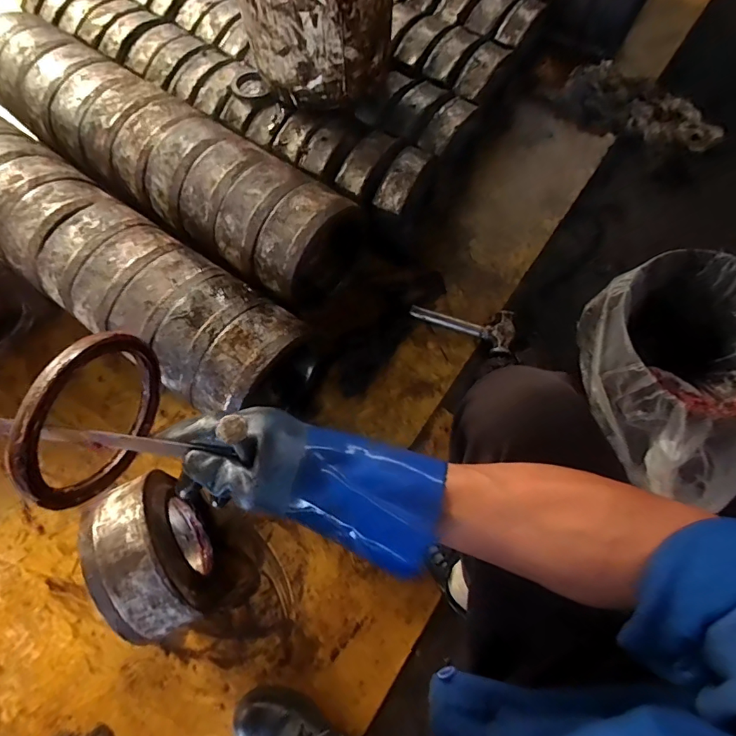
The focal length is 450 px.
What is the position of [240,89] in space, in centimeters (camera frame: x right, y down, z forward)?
(-26.1, -57.0, 92.9)

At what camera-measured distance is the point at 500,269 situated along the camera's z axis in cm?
99.2

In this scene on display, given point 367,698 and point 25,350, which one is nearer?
point 367,698

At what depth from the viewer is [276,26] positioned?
0.755m

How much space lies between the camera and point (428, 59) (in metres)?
0.951

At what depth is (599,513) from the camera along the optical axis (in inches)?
12.31

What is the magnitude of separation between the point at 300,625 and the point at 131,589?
29.5 cm

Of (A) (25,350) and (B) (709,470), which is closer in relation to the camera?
(B) (709,470)

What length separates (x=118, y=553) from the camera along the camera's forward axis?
58.7 centimetres

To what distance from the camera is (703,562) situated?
277 mm

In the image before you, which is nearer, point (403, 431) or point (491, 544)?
point (491, 544)

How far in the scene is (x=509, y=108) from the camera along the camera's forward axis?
1.077 metres

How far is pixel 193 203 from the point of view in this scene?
0.818 m

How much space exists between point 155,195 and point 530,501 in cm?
84.9

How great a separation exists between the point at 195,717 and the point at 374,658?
29.4 cm

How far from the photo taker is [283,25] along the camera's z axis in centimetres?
74.9

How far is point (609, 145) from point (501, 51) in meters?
0.344

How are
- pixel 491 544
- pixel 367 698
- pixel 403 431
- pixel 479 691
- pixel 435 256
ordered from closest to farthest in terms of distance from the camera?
1. pixel 491 544
2. pixel 479 691
3. pixel 367 698
4. pixel 403 431
5. pixel 435 256

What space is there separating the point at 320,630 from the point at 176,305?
1.892 feet

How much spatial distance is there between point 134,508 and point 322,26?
0.794 m

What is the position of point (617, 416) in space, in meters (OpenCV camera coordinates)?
(0.433, 0.084, 0.788)

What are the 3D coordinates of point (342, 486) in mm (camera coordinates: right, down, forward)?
(-19, 86, 328)

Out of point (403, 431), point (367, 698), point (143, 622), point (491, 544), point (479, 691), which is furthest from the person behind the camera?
point (403, 431)
